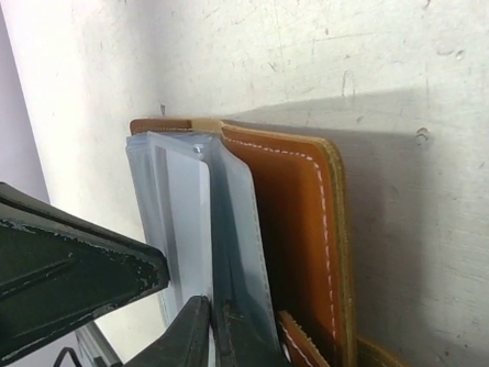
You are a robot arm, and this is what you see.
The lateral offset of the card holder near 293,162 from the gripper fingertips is 19 mm right.
